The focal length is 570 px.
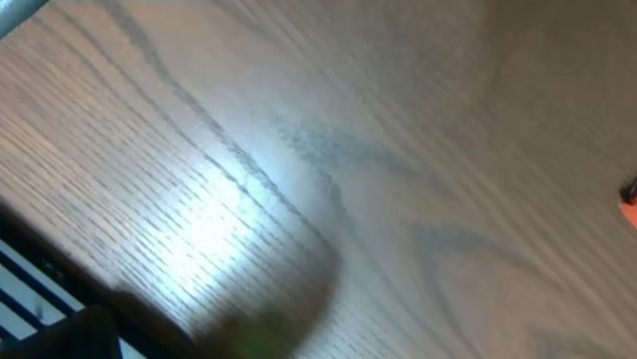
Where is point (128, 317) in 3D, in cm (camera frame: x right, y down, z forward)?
(-12.8, 9.4, 41.6)

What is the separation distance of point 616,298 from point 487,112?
154 millimetres

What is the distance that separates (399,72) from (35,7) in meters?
0.280

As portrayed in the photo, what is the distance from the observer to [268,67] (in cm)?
37.1

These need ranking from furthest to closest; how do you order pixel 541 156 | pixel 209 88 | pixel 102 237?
pixel 102 237, pixel 209 88, pixel 541 156

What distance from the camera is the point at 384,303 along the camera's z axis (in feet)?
1.277

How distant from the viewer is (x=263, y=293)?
400 millimetres

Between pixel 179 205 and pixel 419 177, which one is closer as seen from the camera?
pixel 419 177

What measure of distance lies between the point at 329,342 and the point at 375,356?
0.033 m

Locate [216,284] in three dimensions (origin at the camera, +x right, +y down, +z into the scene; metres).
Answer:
(-0.068, 0.070, 0.404)

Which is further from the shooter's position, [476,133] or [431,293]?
[431,293]

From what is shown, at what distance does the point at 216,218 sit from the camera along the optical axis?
0.395 metres

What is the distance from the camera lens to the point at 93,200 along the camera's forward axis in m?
0.405

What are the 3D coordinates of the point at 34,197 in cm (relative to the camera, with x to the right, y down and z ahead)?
(-18.9, 1.1, 41.0)

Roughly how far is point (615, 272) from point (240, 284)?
25.3 cm

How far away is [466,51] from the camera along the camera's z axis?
1.150 feet

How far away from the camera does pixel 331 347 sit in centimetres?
40.1

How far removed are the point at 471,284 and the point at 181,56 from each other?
0.243 metres

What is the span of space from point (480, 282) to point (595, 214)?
89mm

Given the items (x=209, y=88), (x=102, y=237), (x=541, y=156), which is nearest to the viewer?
(x=541, y=156)

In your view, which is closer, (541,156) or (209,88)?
(541,156)

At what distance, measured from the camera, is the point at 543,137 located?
1.160ft

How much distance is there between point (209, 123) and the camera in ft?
1.258
